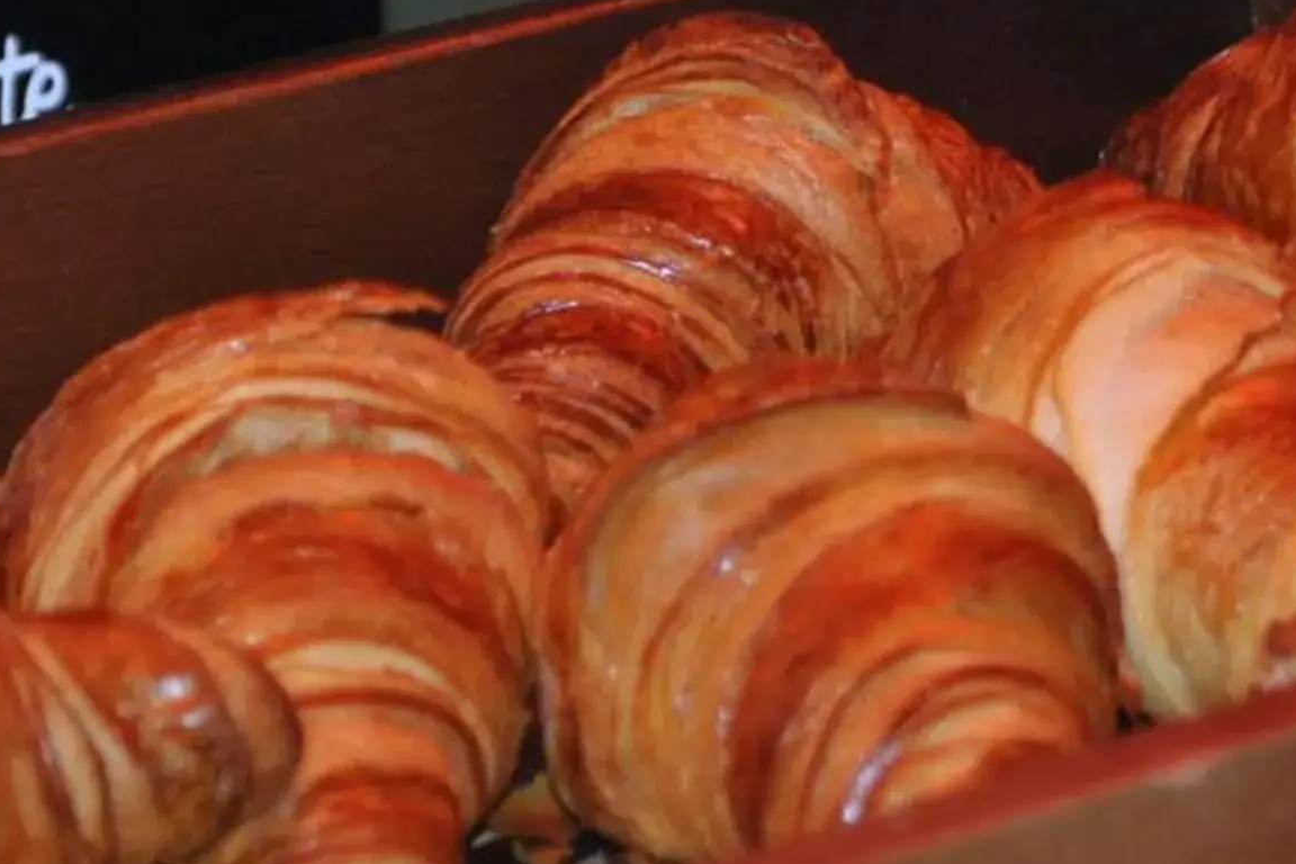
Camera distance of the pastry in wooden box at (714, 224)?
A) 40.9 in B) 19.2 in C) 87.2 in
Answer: A
